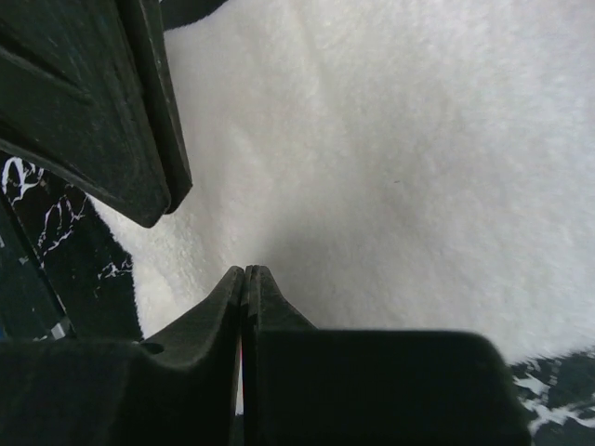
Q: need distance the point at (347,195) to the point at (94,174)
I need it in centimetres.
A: 8.7
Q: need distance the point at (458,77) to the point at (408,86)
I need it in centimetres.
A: 1.6
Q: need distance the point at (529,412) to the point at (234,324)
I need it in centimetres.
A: 12.0
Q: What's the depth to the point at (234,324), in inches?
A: 3.4
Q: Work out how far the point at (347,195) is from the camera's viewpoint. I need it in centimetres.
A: 15.1
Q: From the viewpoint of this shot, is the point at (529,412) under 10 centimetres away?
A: No.
